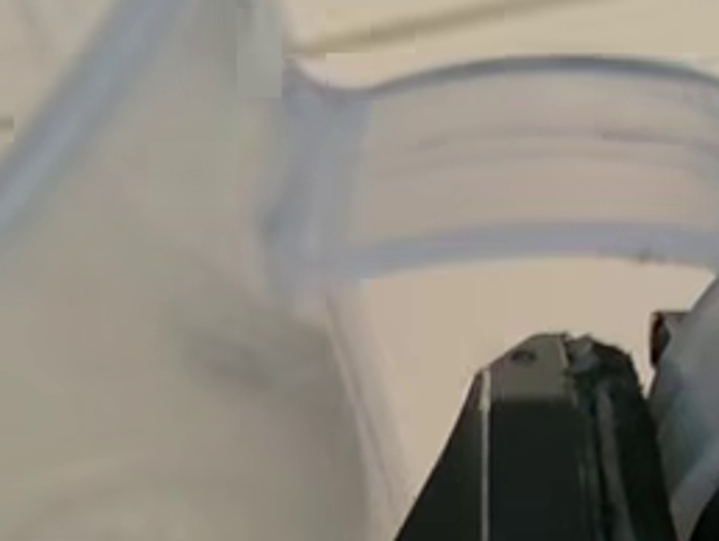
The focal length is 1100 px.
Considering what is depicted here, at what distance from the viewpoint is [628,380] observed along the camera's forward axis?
7.4cm

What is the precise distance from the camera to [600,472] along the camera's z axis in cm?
6.6

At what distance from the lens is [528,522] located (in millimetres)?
63

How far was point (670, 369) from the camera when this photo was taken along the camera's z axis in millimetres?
71
